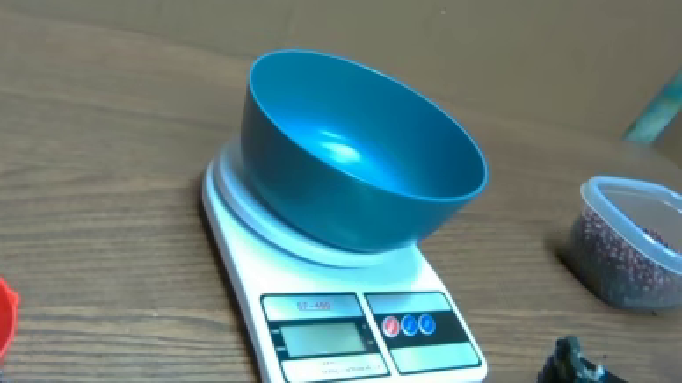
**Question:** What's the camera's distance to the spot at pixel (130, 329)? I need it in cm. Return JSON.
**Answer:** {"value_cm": 29.1}

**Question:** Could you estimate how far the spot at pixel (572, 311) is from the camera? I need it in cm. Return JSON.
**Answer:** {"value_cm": 49.9}

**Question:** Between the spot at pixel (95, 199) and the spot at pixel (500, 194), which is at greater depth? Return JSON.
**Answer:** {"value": "spot at pixel (500, 194)"}

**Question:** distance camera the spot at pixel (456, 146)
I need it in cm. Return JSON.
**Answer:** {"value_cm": 42.2}

